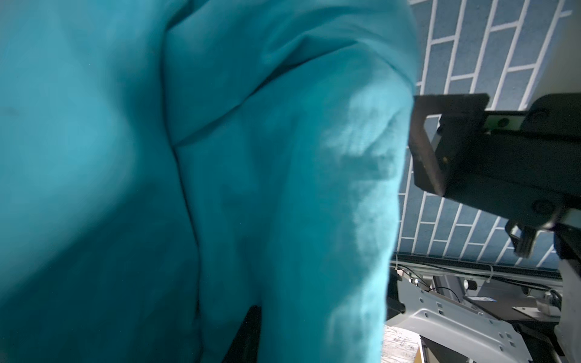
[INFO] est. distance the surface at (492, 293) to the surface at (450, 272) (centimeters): 14.4
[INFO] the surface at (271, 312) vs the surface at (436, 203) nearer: surface at (271, 312)
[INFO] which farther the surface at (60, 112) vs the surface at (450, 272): surface at (450, 272)
